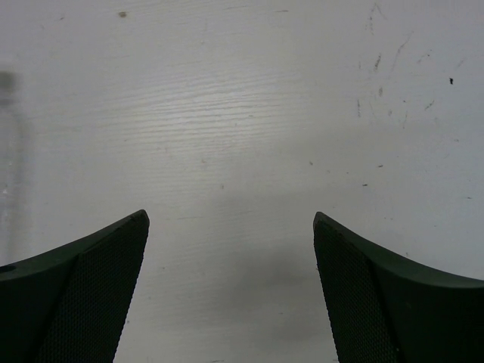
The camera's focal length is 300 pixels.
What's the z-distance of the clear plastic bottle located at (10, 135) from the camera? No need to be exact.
27cm.

